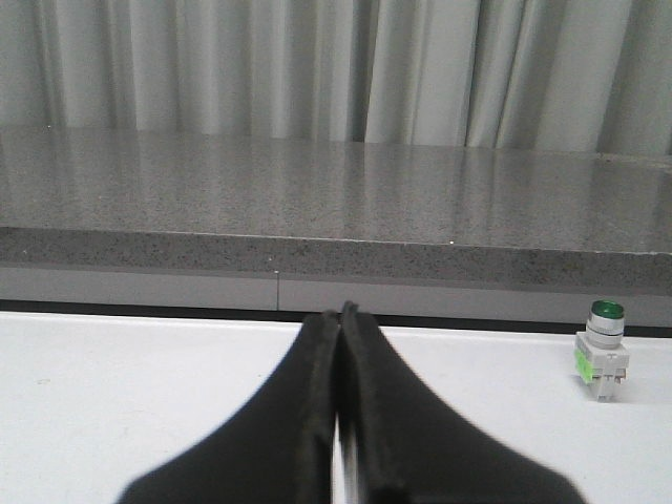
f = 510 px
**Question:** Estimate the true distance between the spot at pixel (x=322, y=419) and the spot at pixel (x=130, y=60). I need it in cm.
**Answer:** 113 centimeters

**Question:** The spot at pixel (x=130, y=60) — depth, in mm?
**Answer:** 1059 millimeters

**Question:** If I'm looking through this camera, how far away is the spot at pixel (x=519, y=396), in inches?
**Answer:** 17 inches

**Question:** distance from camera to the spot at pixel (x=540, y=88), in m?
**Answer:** 1.10 meters

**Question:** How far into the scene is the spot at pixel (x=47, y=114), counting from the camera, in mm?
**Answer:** 1123 millimeters

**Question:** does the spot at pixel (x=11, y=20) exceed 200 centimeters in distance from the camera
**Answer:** No

